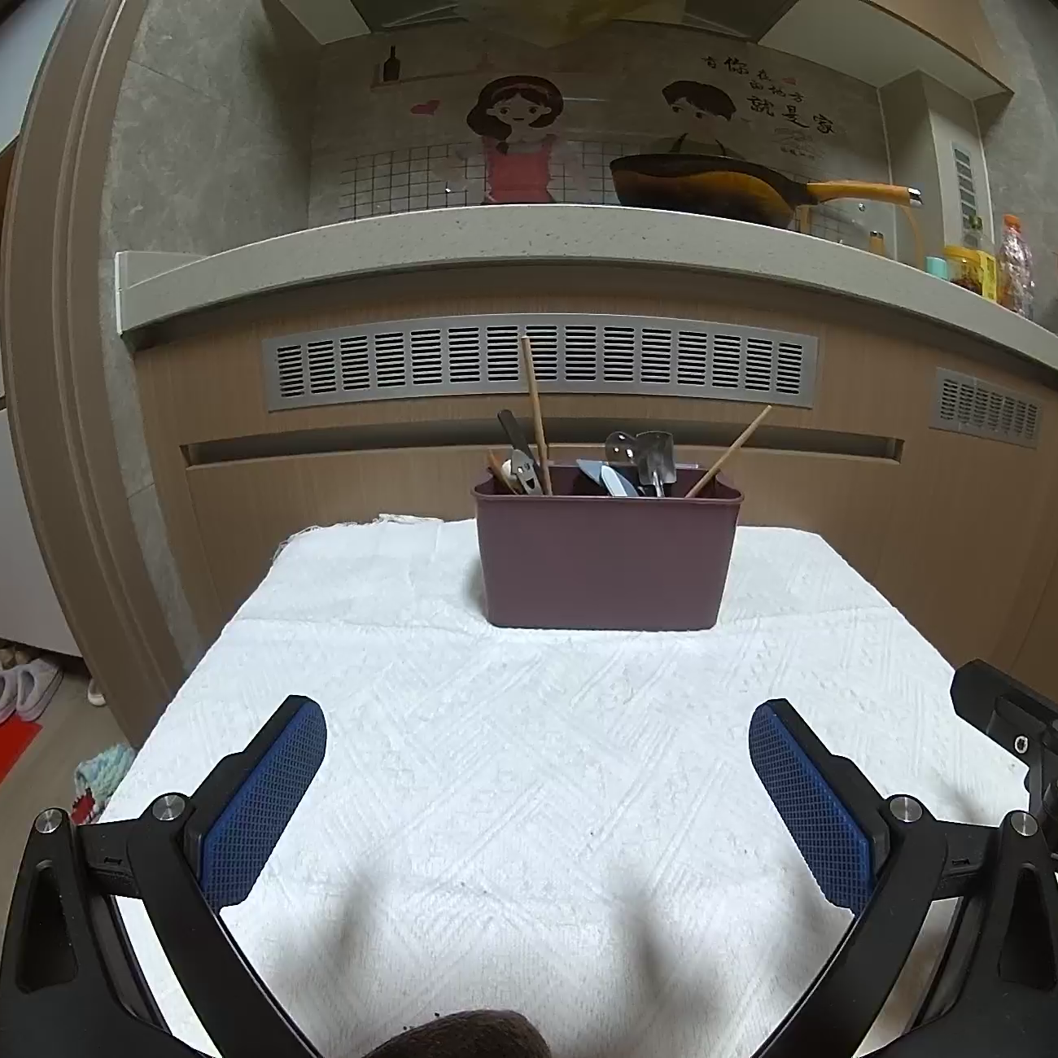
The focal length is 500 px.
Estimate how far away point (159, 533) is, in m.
0.519
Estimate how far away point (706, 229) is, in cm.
38.0
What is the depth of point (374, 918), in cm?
16.6
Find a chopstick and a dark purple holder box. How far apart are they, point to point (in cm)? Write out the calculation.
Chopstick: pixel (721, 461), depth ~ 37.7 cm
Dark purple holder box: pixel (576, 556), depth ~ 34.2 cm
Offset in the image plane ~ 14.2 cm
Depth offset = 37.7 - 34.2 = 3.5 cm
Straight-line distance = sqrt(offset in the image plane**2 + depth offset**2) = sqrt(14.2**2 + 3.5**2) = 14.6 cm
